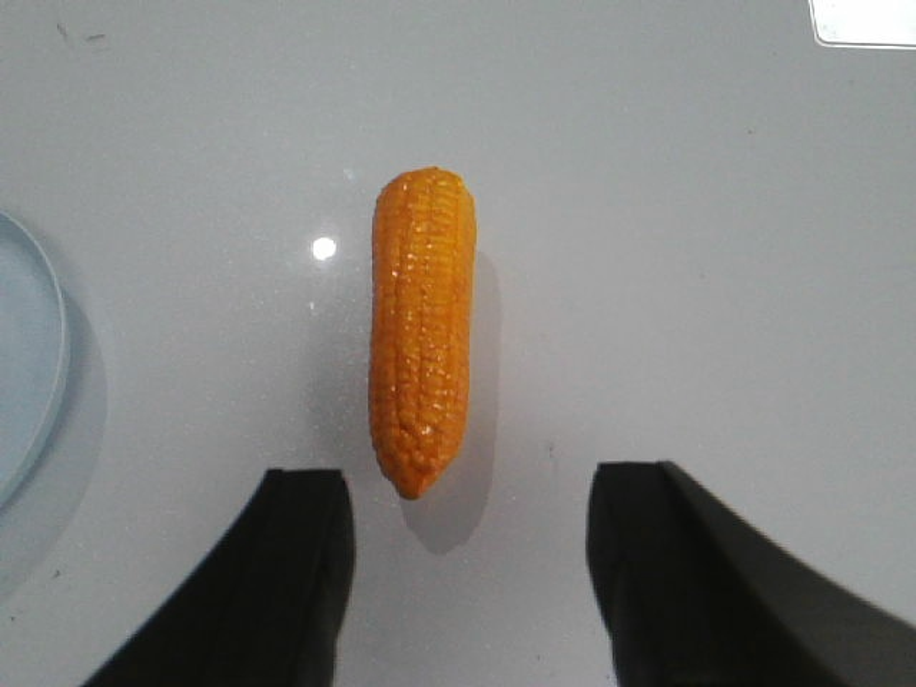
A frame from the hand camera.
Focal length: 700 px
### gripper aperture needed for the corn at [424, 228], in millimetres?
38mm

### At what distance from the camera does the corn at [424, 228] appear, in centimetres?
Looks like 28.3cm.

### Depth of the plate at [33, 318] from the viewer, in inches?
Approximately 12.7in.

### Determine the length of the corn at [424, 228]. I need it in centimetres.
Maybe 13.3cm.

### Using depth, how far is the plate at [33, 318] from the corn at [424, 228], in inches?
Just about 7.4in.

